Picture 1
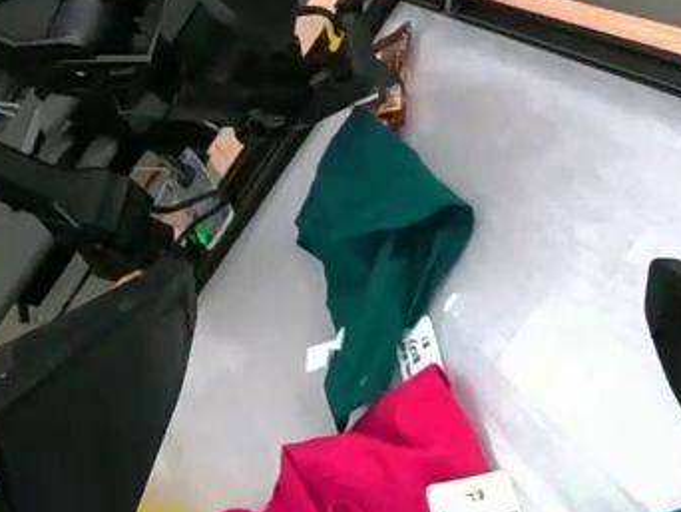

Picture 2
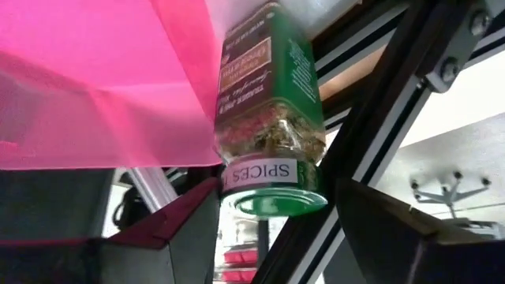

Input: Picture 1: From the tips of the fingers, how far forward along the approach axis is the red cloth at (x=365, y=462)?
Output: Something like 8.9 inches.
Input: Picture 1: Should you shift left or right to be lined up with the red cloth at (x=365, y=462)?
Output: The answer is left.
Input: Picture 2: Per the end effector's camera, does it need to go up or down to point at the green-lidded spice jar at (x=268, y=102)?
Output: Up, toward the green-lidded spice jar at (x=268, y=102).
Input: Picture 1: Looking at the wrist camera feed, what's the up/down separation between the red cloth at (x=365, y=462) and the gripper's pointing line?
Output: 10.3 inches down in the wrist view.
